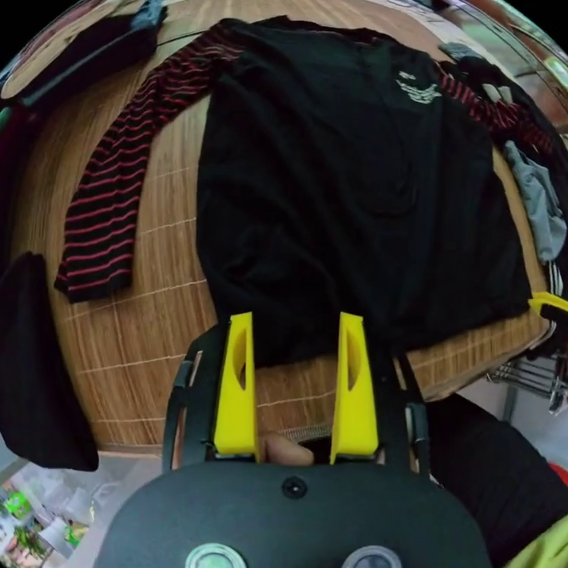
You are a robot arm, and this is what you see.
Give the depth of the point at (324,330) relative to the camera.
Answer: 0.205 m
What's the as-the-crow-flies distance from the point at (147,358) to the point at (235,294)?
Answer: 0.119 m
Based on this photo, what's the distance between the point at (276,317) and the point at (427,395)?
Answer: 0.214 m
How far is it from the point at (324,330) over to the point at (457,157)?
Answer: 0.354 m
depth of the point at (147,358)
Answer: 0.191 m
